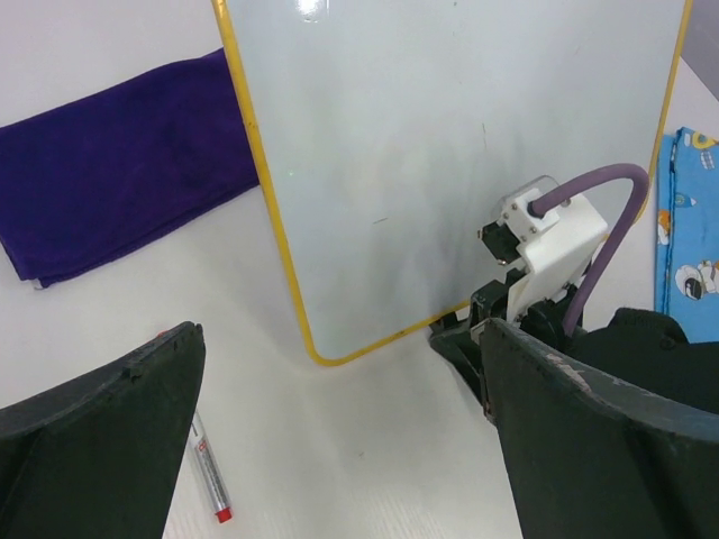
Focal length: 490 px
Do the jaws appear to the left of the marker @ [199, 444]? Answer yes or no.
no
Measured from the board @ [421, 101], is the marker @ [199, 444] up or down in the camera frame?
down
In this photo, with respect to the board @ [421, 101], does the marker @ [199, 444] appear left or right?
left
